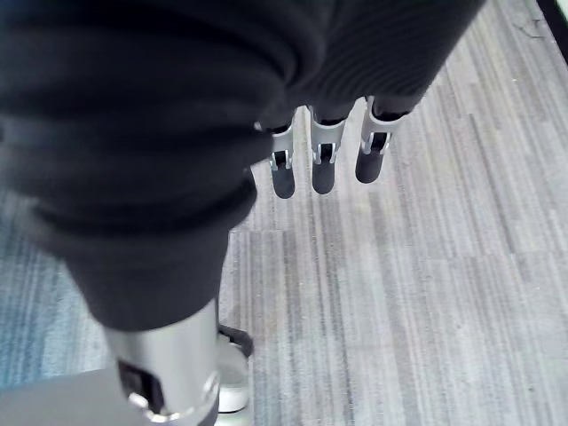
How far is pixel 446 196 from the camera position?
702 millimetres

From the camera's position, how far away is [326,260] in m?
0.631

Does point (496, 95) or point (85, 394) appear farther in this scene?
point (496, 95)

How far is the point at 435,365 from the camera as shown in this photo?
0.591 metres

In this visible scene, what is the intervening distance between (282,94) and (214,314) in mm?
64

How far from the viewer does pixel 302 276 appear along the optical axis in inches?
24.36

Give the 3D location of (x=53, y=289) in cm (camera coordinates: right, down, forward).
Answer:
(-43.1, 12.6, 55.8)

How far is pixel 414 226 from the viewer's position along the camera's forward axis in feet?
2.202

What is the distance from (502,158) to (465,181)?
0.139 m

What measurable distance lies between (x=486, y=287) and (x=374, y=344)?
0.303 meters

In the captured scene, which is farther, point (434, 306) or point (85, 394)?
point (434, 306)

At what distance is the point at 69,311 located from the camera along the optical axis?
1.801 feet

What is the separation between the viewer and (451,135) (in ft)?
2.471

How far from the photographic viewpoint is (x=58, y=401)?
0.219m

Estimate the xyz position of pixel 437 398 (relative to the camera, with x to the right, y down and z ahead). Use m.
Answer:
(0.342, 0.352, 0.573)

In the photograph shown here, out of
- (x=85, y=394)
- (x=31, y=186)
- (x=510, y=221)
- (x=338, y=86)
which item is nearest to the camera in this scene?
(x=31, y=186)

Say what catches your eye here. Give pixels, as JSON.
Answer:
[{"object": "striped wood floor", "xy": [426, 292]}]
